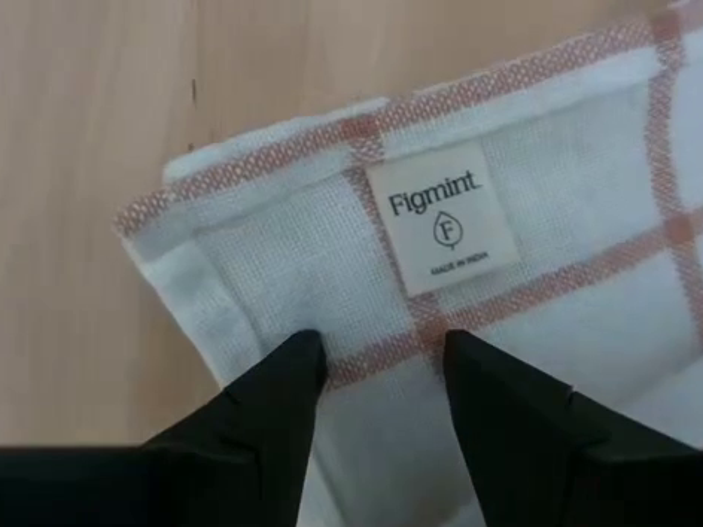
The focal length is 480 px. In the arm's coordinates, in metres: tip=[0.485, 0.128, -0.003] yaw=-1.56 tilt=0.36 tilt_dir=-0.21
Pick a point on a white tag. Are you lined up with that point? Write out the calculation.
White tag: at (441, 216)
Going straight down, the gripper lands at: (385, 356)
Offset right in the picture ≈ 0.012 m
Offset up in the picture ≈ 0.032 m
Picture right, in the arm's axes = (cos(yaw), sin(yaw)) = (cos(-1.56), sin(-1.56)) = (0.011, -1.000)
Picture up, in the arm's axes = (-sin(yaw), cos(yaw)) = (1.000, 0.011)
Move = offset right × picture right + offset up × picture up = 0.012 × (0.011, -1.000) + 0.032 × (1.000, 0.011) = (0.032, -0.012) m
New position = tip + move = (0.485, 0.128) + (0.032, -0.012) = (0.517, 0.116) m
Distance to move = √(0.032² + (-0.012)²) = 0.034 m
Lined up (within 0.02 m)? 0.034 ≥ 0.02, so no
